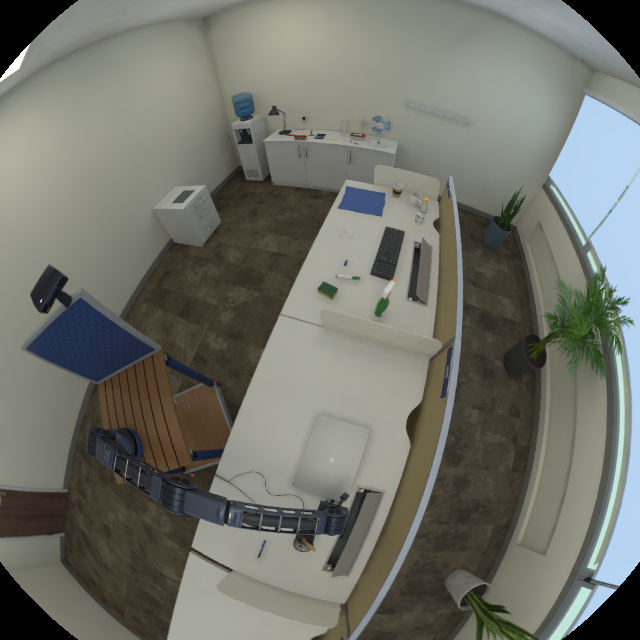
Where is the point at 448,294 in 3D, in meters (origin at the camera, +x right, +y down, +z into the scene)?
(0.647, -0.128, 1.096)

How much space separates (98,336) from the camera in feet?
2.470

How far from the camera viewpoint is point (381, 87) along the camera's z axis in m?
1.711

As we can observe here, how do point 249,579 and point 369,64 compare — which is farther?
point 369,64

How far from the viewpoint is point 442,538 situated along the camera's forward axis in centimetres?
116.2

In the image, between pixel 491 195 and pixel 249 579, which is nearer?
pixel 249 579

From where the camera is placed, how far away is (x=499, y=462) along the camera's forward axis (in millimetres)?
1389

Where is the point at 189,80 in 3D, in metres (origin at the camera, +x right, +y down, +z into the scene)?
(-1.565, -2.873, 1.551)

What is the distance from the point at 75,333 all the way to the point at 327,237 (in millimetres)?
1491

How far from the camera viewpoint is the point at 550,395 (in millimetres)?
1428

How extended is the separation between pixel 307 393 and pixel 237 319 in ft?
4.186

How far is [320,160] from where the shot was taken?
2460 millimetres

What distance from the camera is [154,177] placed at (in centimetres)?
193.2

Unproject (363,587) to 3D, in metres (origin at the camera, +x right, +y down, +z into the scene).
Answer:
(0.186, 1.145, 0.560)

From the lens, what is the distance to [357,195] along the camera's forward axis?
1680 mm

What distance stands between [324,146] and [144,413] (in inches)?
115.94

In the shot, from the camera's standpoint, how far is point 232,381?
1.834m

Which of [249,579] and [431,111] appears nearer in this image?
[249,579]

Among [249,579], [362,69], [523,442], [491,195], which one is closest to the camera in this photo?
[249,579]

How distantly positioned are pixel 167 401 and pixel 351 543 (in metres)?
1.051

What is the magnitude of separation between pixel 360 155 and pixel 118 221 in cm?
270.3

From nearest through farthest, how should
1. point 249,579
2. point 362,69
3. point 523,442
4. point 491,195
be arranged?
1. point 249,579
2. point 523,442
3. point 362,69
4. point 491,195

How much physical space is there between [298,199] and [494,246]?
2.532 m
